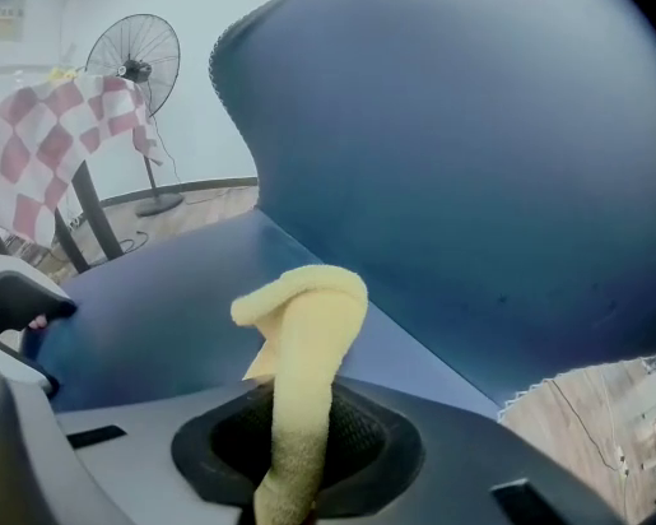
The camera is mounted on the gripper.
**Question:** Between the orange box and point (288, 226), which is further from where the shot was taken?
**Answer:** No orange box in view, so I can't say.

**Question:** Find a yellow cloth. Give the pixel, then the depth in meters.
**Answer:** (305, 333), 0.084 m

